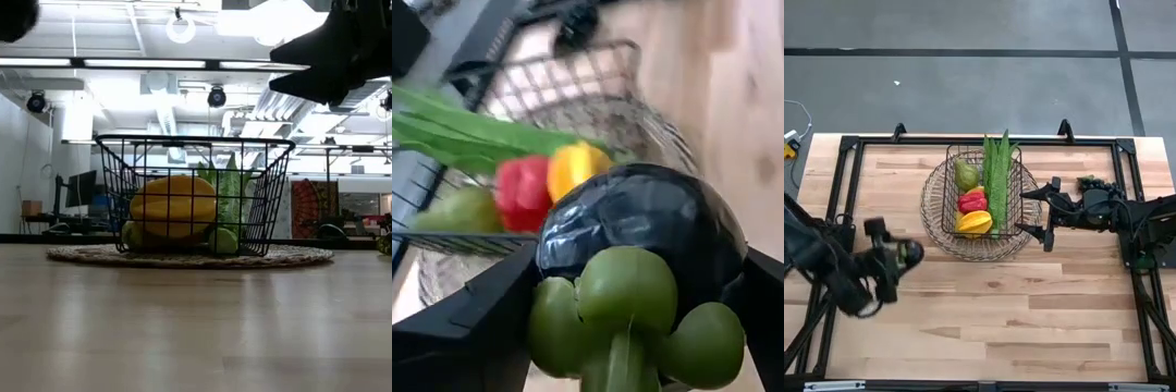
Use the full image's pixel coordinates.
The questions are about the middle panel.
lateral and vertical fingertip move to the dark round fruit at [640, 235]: 0.003m to the left, then 0.021m up
